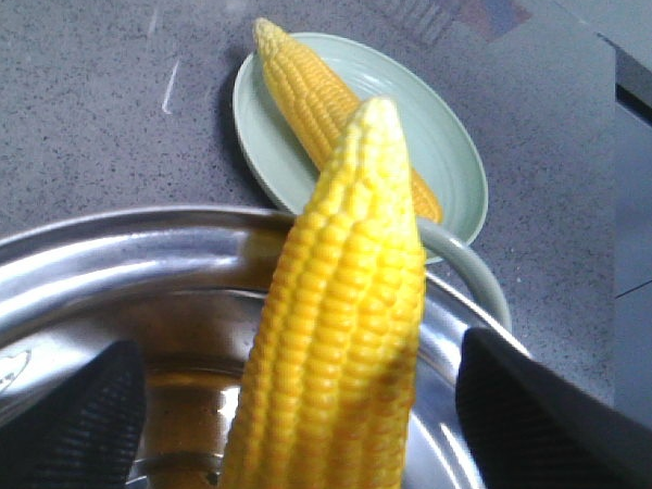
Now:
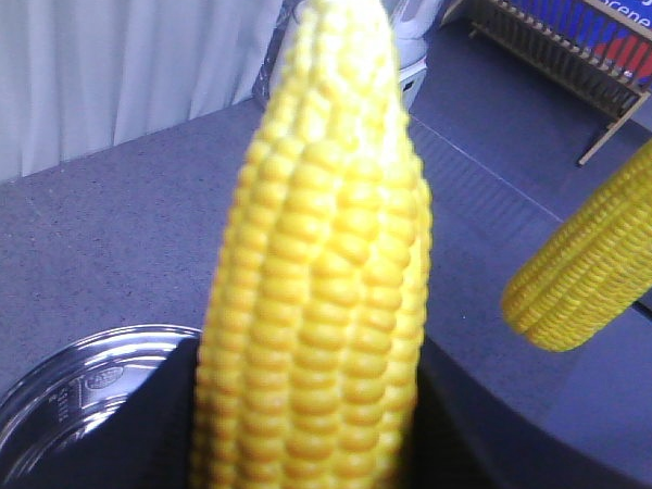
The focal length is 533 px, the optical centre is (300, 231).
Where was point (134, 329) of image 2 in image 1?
[29, 242]
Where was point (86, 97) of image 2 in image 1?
out of view
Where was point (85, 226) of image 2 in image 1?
out of view
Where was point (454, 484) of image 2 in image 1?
on the gripper
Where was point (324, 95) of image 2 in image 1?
moved
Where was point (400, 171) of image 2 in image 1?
moved
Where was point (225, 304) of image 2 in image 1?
moved
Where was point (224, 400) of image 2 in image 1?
moved
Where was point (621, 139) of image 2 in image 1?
out of view
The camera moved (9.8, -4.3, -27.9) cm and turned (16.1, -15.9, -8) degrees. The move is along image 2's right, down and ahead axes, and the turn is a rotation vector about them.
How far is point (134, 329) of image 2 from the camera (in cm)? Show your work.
Same point in image 1: (29, 242)
Lens distortion: small
Corrected for the turn = (29, 242) rotated by (-16.1, 15.9, 8) degrees = (181, 362)
Shift in x = 181 - 134 = 47 px
Pixels from centre = 181 - 300 = -119 px
Depth = (focal length × move right - pixels from centre × move ahead) / shift = (533 × 9.8 - (-119) × (-27.9)) / 47 = (5223.4 - 3320.1) / 47 = 1903.3 / 47 = 40.5 cm
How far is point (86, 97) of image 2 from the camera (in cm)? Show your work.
Same point in image 1: out of view, so can't triangulate
Depth by eye ≈ 67.6 cm
